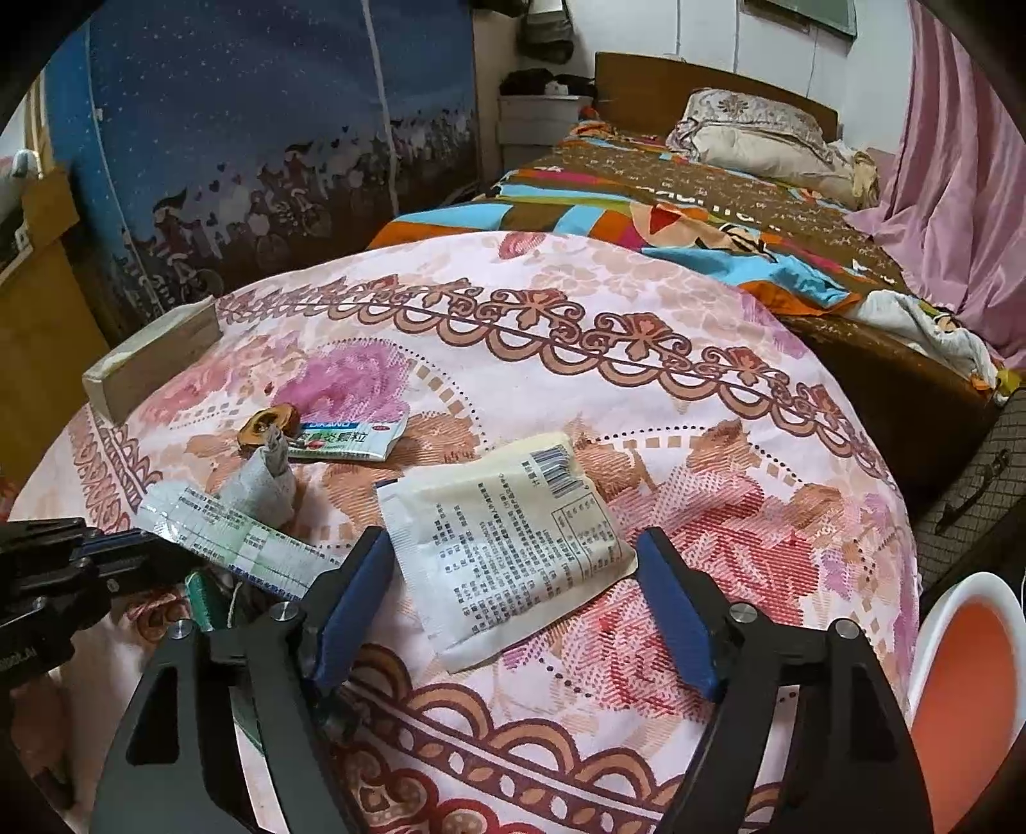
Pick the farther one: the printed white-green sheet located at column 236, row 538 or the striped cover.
striped cover
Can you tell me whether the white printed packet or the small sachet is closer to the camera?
white printed packet
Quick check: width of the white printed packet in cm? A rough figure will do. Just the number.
6
